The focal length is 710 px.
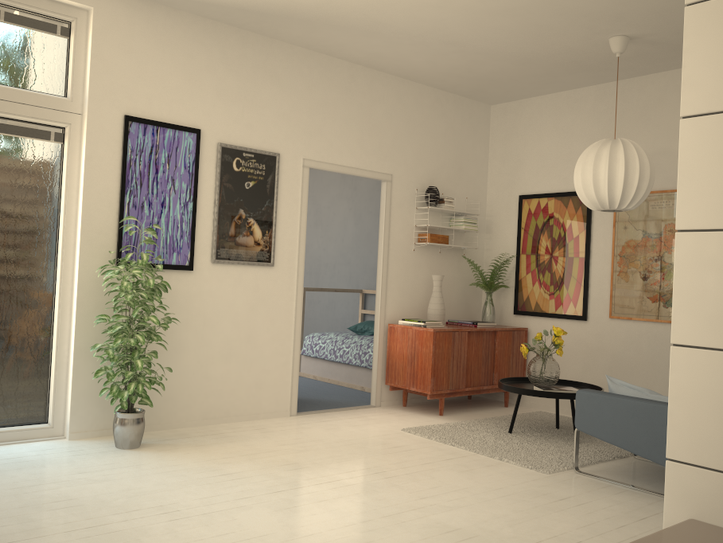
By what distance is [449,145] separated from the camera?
665 centimetres

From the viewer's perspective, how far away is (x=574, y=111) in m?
6.29

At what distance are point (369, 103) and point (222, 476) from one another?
3.43m

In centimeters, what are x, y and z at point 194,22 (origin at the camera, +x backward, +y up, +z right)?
(-494, 175, -117)

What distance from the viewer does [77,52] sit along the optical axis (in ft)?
14.8

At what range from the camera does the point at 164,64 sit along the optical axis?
4808 mm

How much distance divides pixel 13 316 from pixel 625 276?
4.58m

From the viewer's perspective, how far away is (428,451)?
4.64 meters

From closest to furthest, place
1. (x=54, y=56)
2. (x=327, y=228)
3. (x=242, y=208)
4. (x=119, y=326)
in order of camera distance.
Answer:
(x=119, y=326) < (x=54, y=56) < (x=242, y=208) < (x=327, y=228)

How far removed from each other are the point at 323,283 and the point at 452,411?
3.34m

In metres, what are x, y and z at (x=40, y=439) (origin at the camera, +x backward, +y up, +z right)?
(-4.41, -1.04, -2.00)

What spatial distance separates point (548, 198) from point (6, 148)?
4.43 m

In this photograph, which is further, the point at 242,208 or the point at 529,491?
the point at 242,208

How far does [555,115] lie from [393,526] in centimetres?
446

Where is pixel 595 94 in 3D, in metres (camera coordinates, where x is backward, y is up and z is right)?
(-6.14, 1.55, 2.05)

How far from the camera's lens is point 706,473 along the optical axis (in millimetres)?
568

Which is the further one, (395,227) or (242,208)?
(395,227)

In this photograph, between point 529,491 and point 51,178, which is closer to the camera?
point 529,491

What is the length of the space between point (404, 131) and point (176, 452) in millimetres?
3415

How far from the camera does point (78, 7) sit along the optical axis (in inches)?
178

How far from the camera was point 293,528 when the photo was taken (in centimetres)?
311

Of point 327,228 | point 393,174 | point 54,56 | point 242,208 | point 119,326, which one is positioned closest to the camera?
point 119,326

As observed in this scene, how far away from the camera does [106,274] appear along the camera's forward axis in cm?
420
